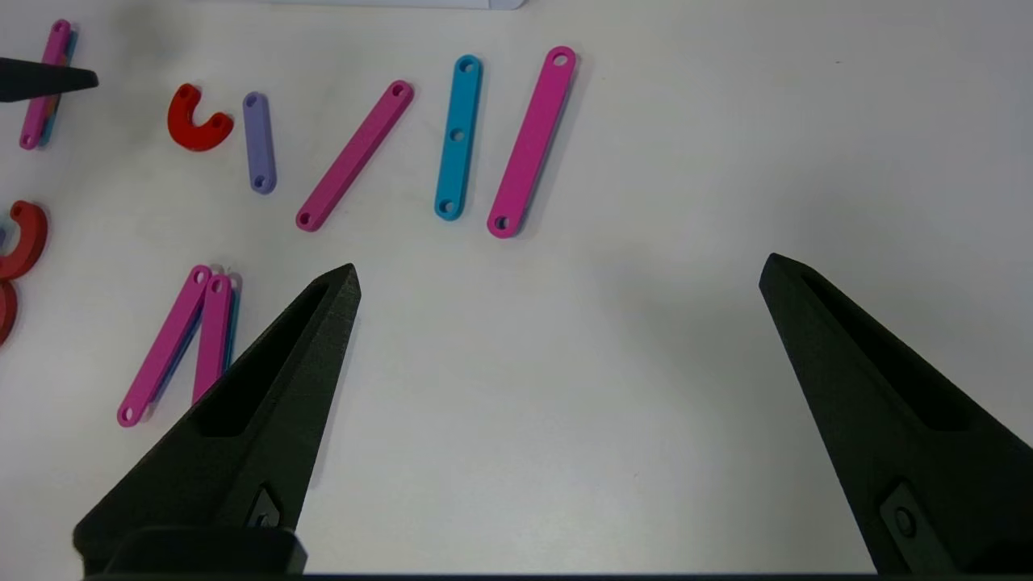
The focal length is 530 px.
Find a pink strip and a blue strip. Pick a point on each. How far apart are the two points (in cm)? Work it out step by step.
Pink strip: pixel (396, 99), depth ~ 37.1 cm
Blue strip: pixel (457, 150), depth ~ 35.0 cm
Gap in the image plane ~ 6.2 cm
Depth gap = 37.1 - 35.0 = 2.1 cm
Distance = sqrt(gap in the image plane**2 + depth gap**2) = sqrt(6.2**2 + 2.1**2) = 6.5 cm
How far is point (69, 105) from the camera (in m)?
0.49
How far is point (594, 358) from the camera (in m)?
0.30
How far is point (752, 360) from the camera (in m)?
0.28
